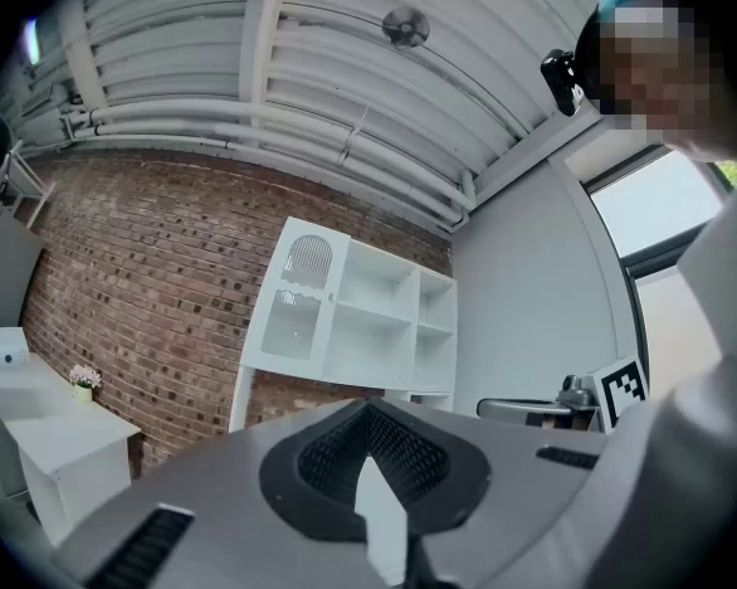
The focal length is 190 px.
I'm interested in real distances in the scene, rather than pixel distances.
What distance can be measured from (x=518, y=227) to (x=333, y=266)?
127.2 cm

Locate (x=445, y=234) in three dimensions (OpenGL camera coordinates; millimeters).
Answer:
(727, 562, -1680)

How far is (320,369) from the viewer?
65.2 centimetres

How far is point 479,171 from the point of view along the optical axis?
1.301 meters

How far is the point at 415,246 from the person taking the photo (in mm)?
1474

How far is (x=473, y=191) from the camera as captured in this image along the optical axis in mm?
1267

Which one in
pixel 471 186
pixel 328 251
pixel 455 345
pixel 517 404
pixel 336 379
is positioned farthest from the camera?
pixel 471 186

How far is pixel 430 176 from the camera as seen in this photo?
3.564 ft

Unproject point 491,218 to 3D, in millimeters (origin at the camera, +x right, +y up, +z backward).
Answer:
(976, 608, -1316)

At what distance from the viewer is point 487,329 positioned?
1.152 metres

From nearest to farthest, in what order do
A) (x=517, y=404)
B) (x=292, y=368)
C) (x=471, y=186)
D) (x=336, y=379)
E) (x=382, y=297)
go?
(x=517, y=404) < (x=292, y=368) < (x=336, y=379) < (x=382, y=297) < (x=471, y=186)

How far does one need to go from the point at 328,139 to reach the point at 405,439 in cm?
147.8

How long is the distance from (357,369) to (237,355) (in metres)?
0.620

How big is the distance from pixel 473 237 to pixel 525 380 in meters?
1.141

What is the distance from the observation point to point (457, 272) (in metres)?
1.540

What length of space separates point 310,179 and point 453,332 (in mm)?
1418

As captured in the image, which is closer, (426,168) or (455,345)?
(455,345)

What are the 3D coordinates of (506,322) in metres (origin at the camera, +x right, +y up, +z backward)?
(0.866, -0.174, -1.043)

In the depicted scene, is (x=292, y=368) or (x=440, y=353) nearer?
(x=292, y=368)

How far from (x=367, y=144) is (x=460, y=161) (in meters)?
0.837

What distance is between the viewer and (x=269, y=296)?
65.4cm

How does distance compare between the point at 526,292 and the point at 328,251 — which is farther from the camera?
the point at 526,292

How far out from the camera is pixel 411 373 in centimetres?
82.1
